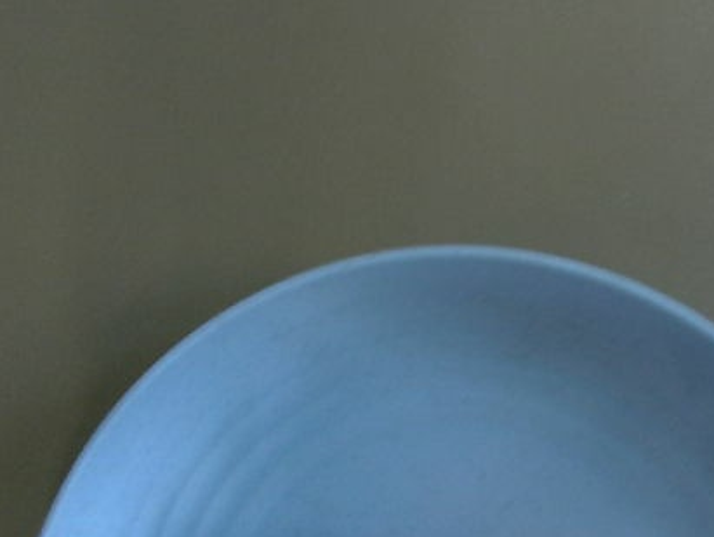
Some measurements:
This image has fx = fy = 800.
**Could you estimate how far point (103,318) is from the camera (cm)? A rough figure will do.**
Point (103,318) sits about 25 cm away.

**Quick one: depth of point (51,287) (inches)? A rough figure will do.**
That's 10 in.

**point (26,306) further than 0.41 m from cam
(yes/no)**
No.

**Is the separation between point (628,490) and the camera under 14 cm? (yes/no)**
No.

